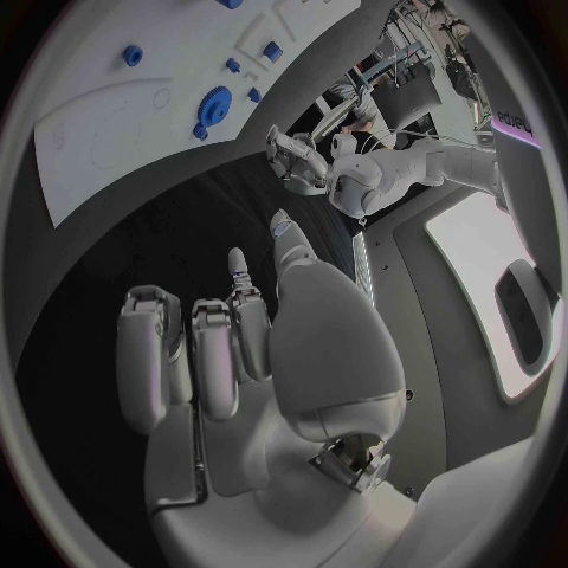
Q1. What's the length of the vector from the surface at 228,153 to the surface at 411,333 in centimetres? Return JSON.
A1. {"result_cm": 178.2}

Q2. What's the length of the vector from the surface at 399,212 to the surface at 389,281 in centimetres? Return JSON.
A2. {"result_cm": 122.9}

Q3. What's the length of the vector from the surface at 198,129 to the surface at 253,117 in centimetres? Return JSON.
A3. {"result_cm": 20.6}

Q4. Is the surface at 286,120 in front of the surface at 198,129, as seen from the camera? Return JSON.
A4. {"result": false}

Q5. Give me the depth of the surface at 228,153. (Unit: centimetres) Return JSON.
A5. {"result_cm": 39.1}

Q6. Say whether the surface at 253,117 sits closer to the lens than the surface at 411,333 does. Return JSON.
A6. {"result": true}

Q7. For the surface at 399,212 and the surface at 389,281, whose distance to the camera is larger? Return JSON.
A7. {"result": "surface at 399,212"}

